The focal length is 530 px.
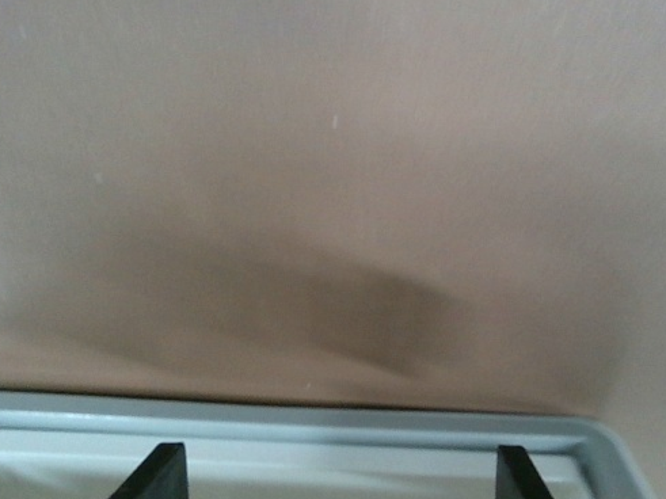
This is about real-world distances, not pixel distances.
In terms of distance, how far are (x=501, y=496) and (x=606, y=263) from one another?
0.087m

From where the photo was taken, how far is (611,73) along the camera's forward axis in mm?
148

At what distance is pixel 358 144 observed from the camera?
0.167 meters

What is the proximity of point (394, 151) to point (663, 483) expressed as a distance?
19.3cm

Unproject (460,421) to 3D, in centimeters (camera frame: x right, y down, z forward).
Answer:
(5.1, 6.8, 20.3)

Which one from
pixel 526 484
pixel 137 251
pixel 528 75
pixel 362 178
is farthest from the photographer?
pixel 137 251

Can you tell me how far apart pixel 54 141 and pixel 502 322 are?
16.5 cm

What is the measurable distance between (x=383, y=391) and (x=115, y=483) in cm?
11.0

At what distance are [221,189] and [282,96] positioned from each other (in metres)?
0.038

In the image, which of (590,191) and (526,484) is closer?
(526,484)

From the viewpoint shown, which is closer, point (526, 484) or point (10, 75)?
point (526, 484)

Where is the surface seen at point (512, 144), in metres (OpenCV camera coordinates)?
(0.056, -0.032, 0.160)

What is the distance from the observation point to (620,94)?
150 millimetres

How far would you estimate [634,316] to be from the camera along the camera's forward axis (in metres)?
0.182

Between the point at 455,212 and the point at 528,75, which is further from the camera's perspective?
the point at 455,212

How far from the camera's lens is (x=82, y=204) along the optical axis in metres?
0.187

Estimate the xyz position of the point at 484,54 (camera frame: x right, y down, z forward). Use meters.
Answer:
(0.044, -0.056, 0.150)

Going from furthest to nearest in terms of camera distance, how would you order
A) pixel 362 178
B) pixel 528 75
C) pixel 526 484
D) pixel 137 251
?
pixel 137 251 > pixel 362 178 > pixel 528 75 > pixel 526 484

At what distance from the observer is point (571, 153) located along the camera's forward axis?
0.523ft

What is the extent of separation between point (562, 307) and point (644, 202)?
0.045 meters

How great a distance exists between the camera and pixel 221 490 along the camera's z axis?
0.677 feet

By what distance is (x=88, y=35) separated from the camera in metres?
0.162

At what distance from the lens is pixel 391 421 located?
0.667ft
